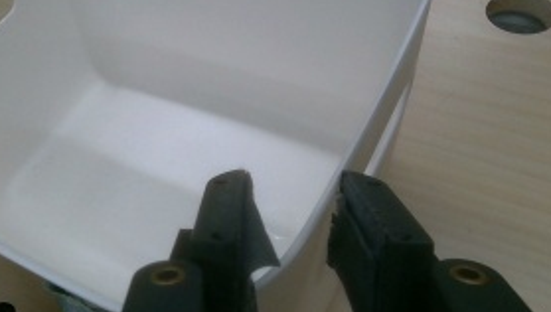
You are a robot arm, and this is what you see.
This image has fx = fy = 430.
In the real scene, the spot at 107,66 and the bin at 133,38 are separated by 1.2 inches, point to point.
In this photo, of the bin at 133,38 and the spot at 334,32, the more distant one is the bin at 133,38.
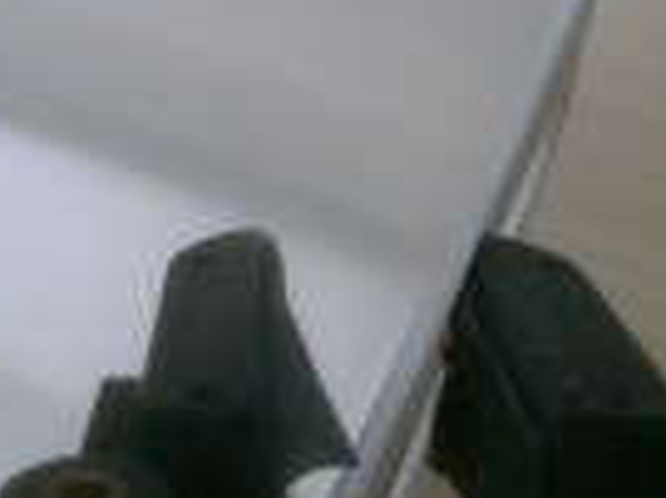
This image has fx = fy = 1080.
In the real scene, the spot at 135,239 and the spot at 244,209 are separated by 1.1 inches, point to point.
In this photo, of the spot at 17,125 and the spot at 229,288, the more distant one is the spot at 17,125.
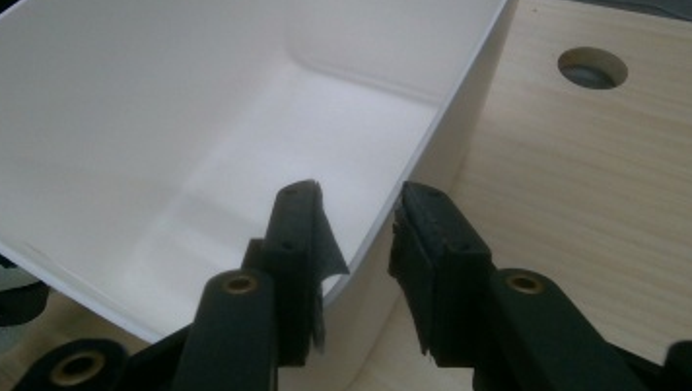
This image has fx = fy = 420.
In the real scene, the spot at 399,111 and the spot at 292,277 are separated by 10.1 inches, point to point.
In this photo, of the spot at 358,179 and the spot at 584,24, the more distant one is the spot at 584,24.
